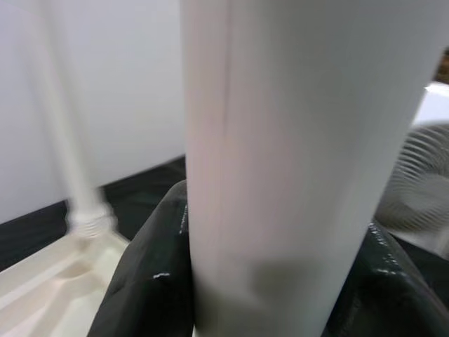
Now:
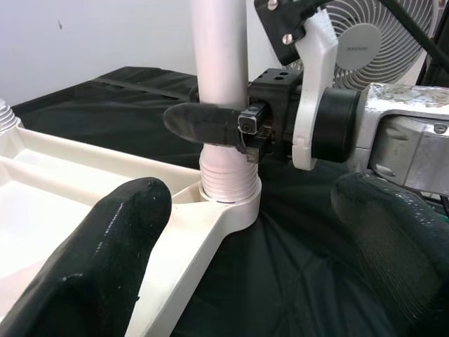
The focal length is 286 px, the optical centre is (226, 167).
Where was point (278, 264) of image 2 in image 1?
out of view
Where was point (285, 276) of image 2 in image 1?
out of view
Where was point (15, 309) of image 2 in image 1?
on the gripper
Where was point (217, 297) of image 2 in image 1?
out of view
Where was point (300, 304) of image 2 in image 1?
out of view
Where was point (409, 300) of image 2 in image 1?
on the gripper
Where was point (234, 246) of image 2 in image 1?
out of view
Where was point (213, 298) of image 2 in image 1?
out of view
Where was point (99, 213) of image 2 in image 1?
on the gripper
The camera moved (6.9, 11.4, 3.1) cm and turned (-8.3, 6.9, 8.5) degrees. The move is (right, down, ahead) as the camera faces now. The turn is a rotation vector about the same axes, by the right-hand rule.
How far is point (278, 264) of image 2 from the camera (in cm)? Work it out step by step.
Match in image 1: out of view, so can't triangulate
Depth: about 23.0 cm
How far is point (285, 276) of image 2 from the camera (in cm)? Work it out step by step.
Match in image 1: out of view, so can't triangulate
Depth: about 22.1 cm
